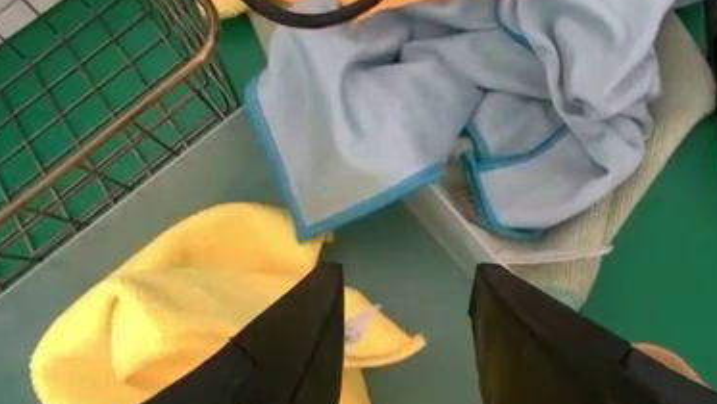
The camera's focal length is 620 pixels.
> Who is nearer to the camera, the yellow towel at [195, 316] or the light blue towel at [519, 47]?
The yellow towel.
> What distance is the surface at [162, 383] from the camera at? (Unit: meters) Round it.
0.22 m.
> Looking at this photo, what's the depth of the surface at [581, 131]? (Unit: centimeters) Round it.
30 cm.
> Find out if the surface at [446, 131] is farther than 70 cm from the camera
No.
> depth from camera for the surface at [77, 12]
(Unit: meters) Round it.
0.43 m.
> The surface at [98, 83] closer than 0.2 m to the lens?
No.
